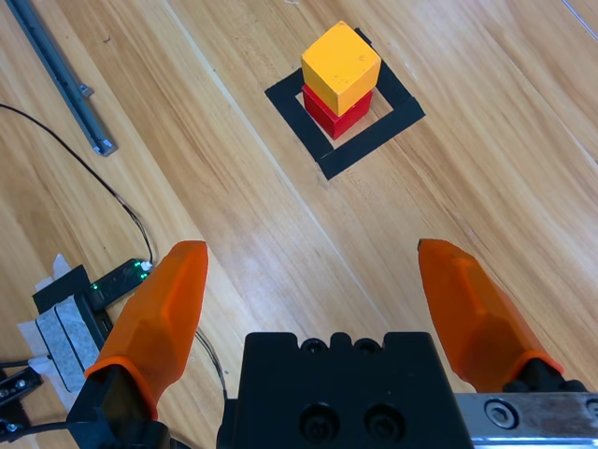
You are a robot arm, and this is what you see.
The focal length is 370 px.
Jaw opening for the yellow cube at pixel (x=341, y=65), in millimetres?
48 mm
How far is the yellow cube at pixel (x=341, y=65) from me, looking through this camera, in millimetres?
246 mm
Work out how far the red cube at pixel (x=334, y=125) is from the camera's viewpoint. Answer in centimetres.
29.2 cm
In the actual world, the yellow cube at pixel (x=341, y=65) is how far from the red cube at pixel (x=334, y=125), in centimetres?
5.3 cm
